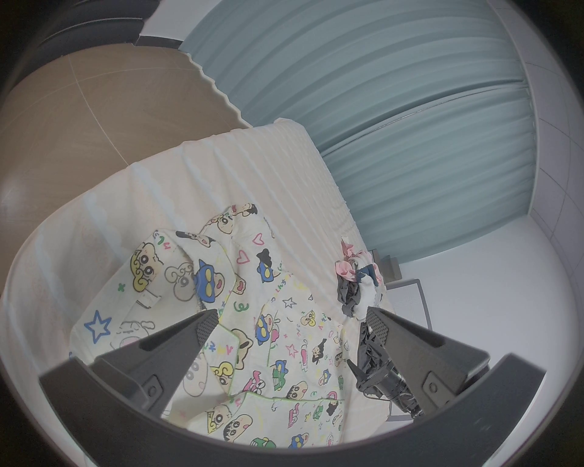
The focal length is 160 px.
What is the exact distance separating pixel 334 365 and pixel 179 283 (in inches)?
16.68

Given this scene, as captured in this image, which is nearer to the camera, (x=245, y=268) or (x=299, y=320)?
(x=245, y=268)

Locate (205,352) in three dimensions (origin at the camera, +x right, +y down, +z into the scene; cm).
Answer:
(-9.4, 12.9, 13.2)

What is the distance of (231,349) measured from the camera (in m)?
0.154

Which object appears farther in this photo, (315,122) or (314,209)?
(315,122)

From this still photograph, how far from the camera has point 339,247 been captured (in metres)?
0.678

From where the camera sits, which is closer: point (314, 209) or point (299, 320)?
point (299, 320)

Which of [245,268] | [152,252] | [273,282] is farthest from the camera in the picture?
[273,282]

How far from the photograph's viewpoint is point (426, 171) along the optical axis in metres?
1.050

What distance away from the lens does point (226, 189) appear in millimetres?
262

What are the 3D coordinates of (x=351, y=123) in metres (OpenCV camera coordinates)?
(0.449, -0.829, 0.998)

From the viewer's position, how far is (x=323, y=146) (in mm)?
1176

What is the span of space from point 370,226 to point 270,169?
1.493 meters

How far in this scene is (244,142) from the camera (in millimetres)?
354

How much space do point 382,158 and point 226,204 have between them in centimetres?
134.0

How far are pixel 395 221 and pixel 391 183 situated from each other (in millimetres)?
442

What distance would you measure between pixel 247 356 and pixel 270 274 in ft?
0.418

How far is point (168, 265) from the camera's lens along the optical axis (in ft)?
0.463

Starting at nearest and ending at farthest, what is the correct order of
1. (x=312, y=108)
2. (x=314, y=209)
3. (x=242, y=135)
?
(x=242, y=135) → (x=314, y=209) → (x=312, y=108)

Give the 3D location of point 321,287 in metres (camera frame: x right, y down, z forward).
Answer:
(0.082, 0.151, 0.423)

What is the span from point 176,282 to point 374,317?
0.179 m

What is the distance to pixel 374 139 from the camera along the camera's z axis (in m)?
1.030

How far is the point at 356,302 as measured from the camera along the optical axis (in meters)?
0.497
